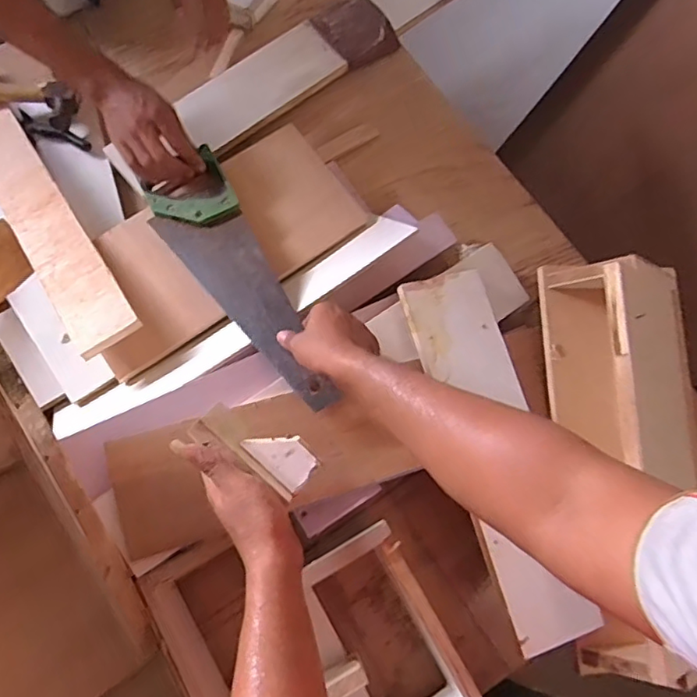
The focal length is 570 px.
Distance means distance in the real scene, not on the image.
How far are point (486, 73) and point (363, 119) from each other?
2.661 ft

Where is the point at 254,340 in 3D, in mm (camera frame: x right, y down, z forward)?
(-113, -10, 682)

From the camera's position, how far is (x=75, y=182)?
0.835 m

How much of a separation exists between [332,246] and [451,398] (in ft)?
1.179

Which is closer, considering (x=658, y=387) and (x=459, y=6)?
(x=658, y=387)

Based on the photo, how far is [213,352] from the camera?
687mm

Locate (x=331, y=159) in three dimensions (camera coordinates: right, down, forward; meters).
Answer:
(-0.026, -0.283, 0.857)

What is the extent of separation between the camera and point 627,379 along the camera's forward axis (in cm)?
62.9

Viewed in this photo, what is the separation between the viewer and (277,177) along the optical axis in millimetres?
806

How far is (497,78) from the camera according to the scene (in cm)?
147.9

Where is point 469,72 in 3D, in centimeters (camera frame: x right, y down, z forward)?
(32.0, -73.0, 153.4)

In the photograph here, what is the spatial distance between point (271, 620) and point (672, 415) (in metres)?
0.509

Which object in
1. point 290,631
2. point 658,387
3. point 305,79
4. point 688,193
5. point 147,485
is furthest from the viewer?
point 688,193

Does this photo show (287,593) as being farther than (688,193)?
No

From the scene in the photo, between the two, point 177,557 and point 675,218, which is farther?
point 675,218

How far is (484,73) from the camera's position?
1.504m

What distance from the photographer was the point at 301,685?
1.308 feet

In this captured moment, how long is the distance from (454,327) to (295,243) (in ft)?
0.821

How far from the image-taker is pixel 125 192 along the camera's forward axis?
0.858 m

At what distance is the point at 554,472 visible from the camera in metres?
0.414

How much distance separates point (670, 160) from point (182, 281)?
45.86 inches

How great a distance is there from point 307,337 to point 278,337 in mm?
80

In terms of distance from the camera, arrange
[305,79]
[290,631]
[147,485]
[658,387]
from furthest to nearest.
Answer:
[305,79], [658,387], [147,485], [290,631]
